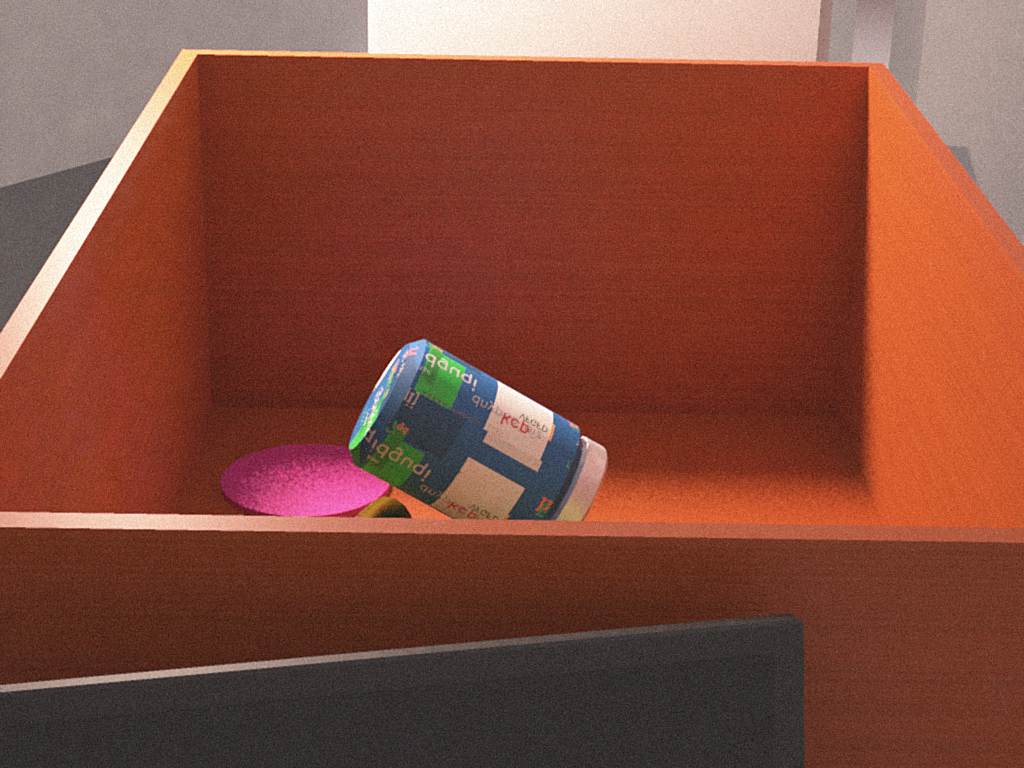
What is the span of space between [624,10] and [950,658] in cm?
74.1

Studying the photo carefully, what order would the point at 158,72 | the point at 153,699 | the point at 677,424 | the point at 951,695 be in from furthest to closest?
the point at 158,72 > the point at 677,424 > the point at 951,695 > the point at 153,699

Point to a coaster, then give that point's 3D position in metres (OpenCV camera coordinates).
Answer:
[300,482], at (-0.117, 0.055, 1.094)

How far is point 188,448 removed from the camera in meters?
1.108

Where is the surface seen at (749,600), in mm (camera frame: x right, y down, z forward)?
(70, 64, 582)

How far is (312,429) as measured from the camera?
117.1 cm

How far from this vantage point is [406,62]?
1.118 meters

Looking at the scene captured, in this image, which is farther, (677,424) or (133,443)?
(677,424)

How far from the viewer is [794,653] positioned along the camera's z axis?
55.1cm

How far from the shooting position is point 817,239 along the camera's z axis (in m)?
1.161

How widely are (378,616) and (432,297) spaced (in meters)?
0.602

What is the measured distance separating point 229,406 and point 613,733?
2.269ft

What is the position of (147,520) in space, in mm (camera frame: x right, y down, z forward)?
(-106, 40, 577)

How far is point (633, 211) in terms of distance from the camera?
1.153 metres

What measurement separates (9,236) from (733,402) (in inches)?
136.67

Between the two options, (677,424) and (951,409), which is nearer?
(951,409)

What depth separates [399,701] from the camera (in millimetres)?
528

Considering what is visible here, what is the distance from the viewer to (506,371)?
1.192 m
